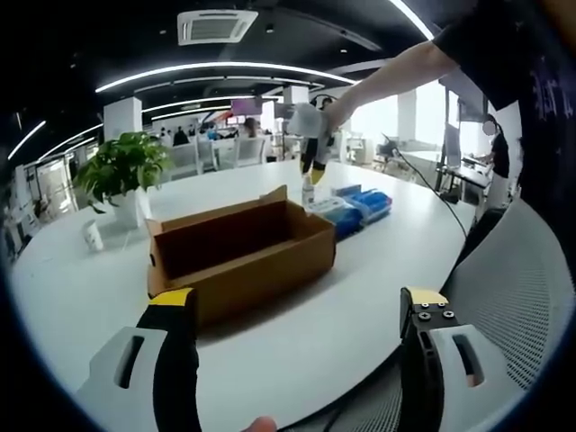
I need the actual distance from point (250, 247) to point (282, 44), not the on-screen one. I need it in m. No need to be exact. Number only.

4.6

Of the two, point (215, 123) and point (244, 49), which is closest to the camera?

point (244, 49)

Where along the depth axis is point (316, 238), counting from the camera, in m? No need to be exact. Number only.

0.3

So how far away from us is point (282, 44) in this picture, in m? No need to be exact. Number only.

3.1

